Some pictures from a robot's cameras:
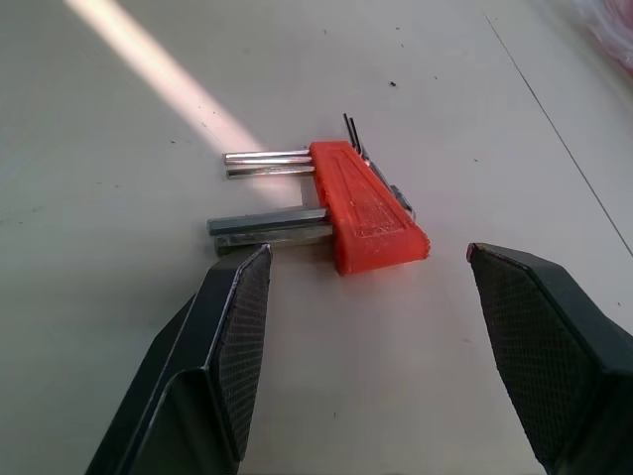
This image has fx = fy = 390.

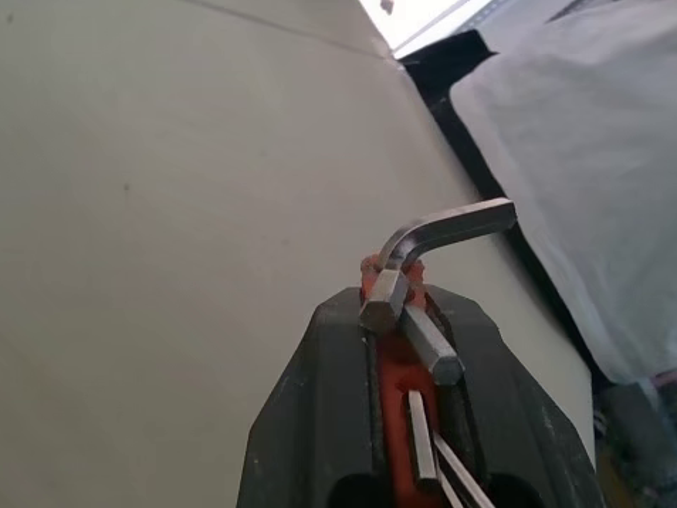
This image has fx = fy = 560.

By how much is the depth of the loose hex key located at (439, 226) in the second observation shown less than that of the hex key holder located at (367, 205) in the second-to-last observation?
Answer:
30 millimeters
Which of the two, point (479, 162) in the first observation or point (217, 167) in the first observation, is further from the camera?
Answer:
Point (479, 162) in the first observation
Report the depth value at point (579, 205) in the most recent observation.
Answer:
545 millimeters
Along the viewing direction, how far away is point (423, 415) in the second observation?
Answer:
66 millimeters
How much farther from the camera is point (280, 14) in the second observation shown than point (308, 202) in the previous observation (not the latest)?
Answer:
220 millimeters
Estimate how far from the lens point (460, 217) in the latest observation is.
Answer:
93 millimeters
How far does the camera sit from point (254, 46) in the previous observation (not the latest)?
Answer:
160 millimeters
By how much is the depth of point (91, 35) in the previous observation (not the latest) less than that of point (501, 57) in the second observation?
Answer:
480 millimeters
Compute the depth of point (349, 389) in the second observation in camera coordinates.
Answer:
67 millimeters
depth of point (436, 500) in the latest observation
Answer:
60 millimeters
